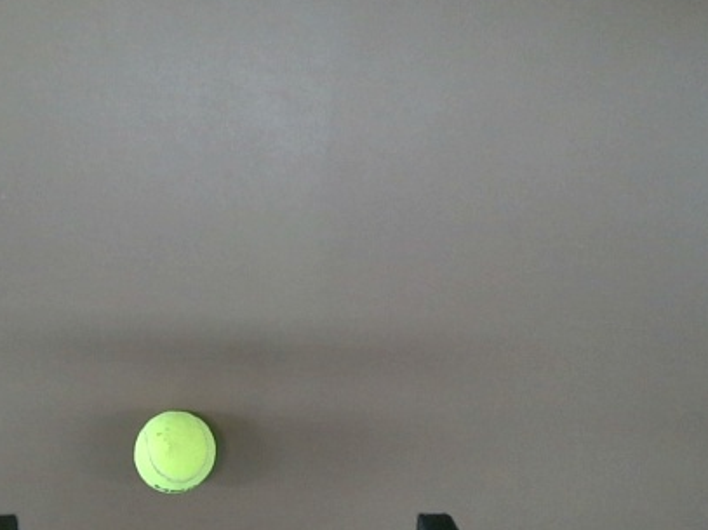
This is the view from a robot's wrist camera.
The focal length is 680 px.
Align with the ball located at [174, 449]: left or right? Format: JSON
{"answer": "left"}
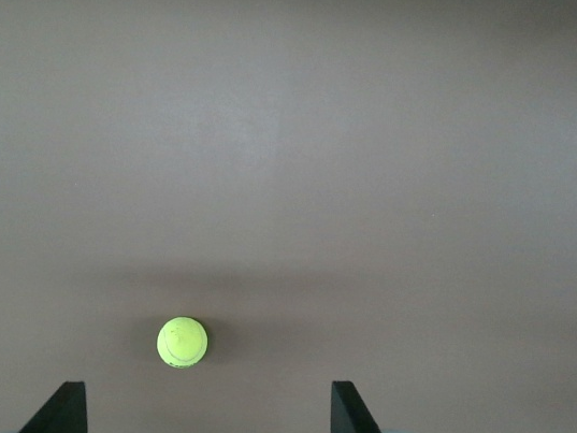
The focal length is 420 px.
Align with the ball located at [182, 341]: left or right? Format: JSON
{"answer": "left"}
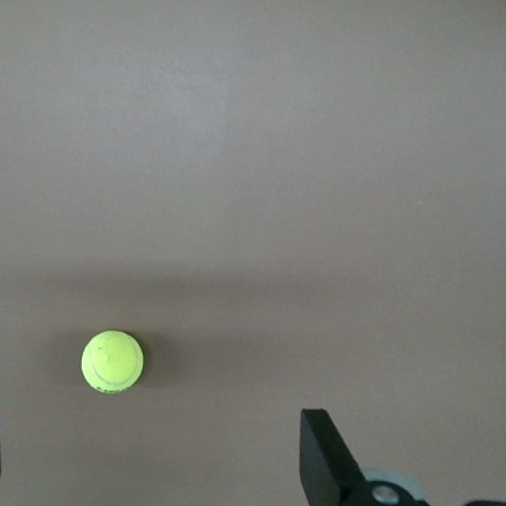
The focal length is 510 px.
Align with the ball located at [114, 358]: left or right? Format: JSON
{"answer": "left"}
